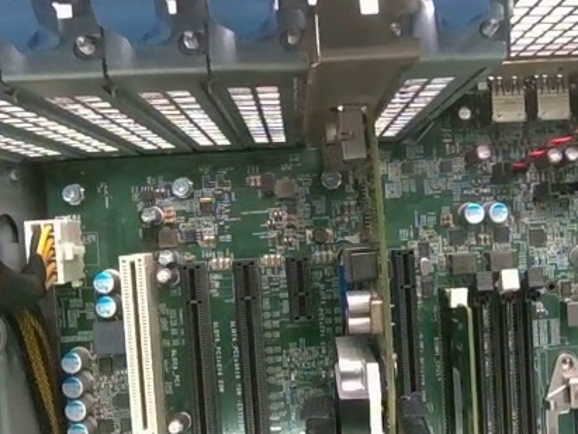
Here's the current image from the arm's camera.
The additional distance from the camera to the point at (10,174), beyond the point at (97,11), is 4.3 in.
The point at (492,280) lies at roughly 7.9 in from the camera.
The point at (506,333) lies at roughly 8.4 in from the camera.
